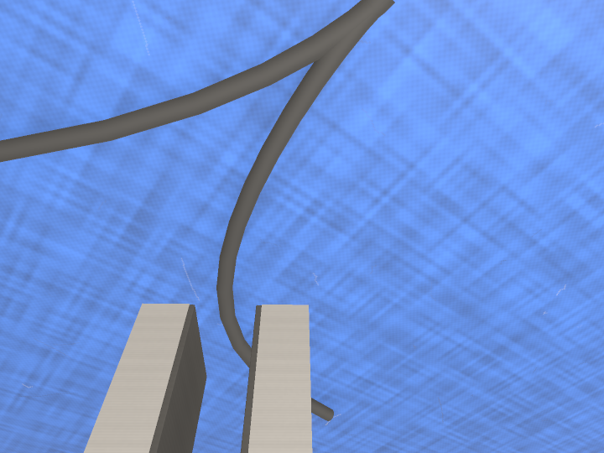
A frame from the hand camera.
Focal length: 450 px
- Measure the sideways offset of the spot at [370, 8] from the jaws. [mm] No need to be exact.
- 28 millimetres right.
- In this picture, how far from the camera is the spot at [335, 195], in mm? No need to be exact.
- ~119 millimetres.
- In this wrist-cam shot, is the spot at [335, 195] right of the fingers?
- Yes.
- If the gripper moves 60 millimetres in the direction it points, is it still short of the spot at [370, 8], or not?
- No.
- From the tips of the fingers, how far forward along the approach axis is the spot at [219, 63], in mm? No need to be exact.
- ~36 millimetres.
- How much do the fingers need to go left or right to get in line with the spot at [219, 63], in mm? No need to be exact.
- 2 millimetres left.
